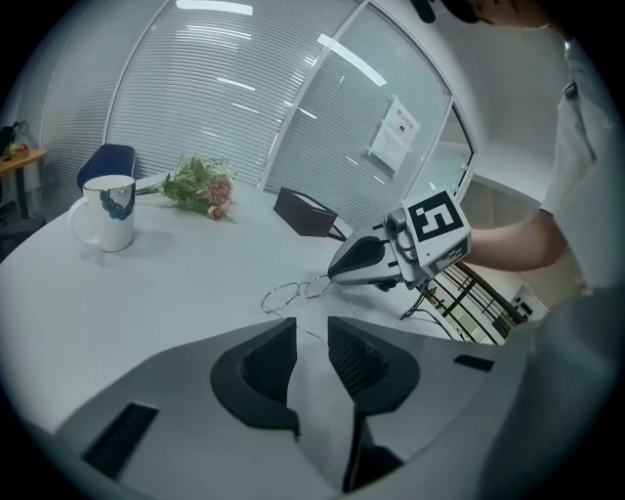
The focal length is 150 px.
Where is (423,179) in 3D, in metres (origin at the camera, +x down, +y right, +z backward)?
(-0.686, 1.118, -1.189)

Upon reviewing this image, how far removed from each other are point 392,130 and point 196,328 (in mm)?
1286

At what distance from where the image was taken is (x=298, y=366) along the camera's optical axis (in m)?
0.131

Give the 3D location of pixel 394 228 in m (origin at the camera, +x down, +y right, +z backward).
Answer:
(-0.026, 0.109, -0.179)

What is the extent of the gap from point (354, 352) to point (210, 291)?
17.5 centimetres

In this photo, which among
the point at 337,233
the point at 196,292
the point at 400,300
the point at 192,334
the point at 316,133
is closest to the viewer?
the point at 192,334

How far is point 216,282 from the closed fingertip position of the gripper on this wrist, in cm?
15.1

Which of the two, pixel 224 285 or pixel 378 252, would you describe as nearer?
pixel 224 285

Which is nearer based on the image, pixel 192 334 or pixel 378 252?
pixel 192 334

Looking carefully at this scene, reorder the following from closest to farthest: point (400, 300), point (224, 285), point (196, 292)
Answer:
1. point (196, 292)
2. point (224, 285)
3. point (400, 300)

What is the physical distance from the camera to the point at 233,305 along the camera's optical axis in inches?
6.36

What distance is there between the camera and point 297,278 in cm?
26.3

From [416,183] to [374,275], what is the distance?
53.27 inches

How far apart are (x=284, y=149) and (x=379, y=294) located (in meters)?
0.809

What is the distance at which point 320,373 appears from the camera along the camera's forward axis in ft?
0.436

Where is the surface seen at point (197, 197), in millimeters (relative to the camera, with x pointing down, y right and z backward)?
(-112, -256, -274)

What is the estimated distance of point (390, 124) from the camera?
746mm

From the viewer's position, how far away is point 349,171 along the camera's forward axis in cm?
87.4

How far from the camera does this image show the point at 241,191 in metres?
0.576

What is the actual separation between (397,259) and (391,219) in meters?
0.053

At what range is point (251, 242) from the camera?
29.6 centimetres

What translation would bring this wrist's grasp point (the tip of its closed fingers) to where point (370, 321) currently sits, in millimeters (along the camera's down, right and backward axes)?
(80, 98, -128)

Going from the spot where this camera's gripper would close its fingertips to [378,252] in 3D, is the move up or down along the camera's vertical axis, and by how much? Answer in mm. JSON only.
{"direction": "up", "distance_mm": 46}

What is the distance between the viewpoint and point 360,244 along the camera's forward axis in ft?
0.721

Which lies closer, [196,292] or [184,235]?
[196,292]

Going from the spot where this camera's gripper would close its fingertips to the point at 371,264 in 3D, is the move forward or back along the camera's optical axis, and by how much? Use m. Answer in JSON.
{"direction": "forward", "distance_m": 0.084}

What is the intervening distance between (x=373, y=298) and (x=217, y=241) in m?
0.346
